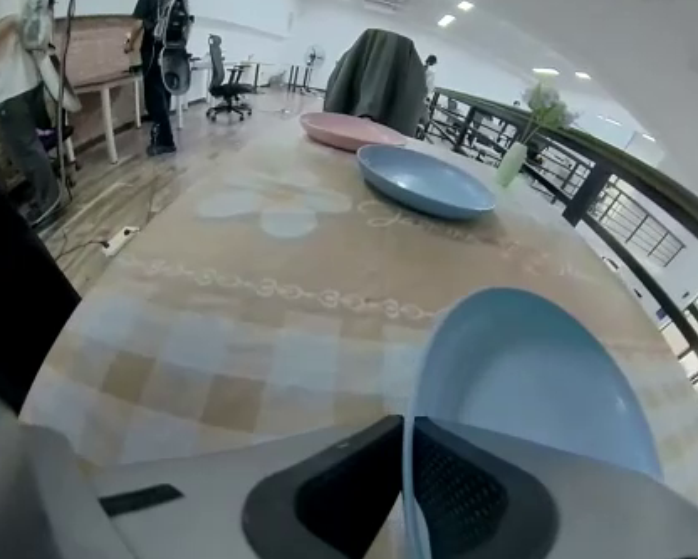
Prompt: For point x=643, y=336 and point x=574, y=428, how much farther from the camera is the first? Measure in mm.
Response: Taking point x=574, y=428 as the reference, point x=643, y=336 is farther away by 121 millimeters.

Prompt: Would you say point x=485, y=281 or point x=539, y=301 is farther from the camera?
Response: Between point x=485, y=281 and point x=539, y=301, the object deeper in the scene is point x=485, y=281.

Prompt: What is the Euclidean distance between point x=213, y=402 and point x=643, y=336? Measure in mm.
Response: Taking depth into account, point x=213, y=402 and point x=643, y=336 are 579 millimeters apart.

Prompt: Checking: how far is point x=213, y=402 from my camera right now? Measure in mm.
Response: The camera sees point x=213, y=402 at a depth of 141 millimeters.

